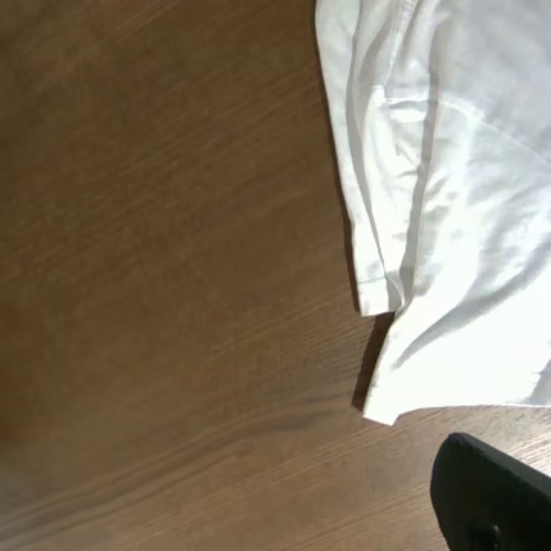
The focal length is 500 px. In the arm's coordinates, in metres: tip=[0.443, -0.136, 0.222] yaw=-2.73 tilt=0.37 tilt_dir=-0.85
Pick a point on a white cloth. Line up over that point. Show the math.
White cloth: pixel (511, 104)
Spot straight below the gripper: (247, 299)
Gap right in the image ≈ 0.152 m
Gap up in the image ≈ 0.118 m
Image right, in the arm's axes = (cos(yaw), sin(yaw)) = (cos(-2.73), sin(-2.73)) = (-0.916, -0.400)
Image up, in the arm's axes = (-sin(yaw), cos(yaw)) = (0.400, -0.916)
Move = gap right × image right + gap up × image up = 0.152 × (-0.916, -0.400) + 0.118 × (0.400, -0.916) = (-0.092, -0.169) m
Goal = tip + move = (0.443, -0.136) + (-0.092, -0.169) = (0.351, -0.305) m
Length of the move = √((-0.092)² + (-0.169)²) = 0.192 m
Lined up before moving (within 0.02 m)? 0.192 ≥ 0.02, so no
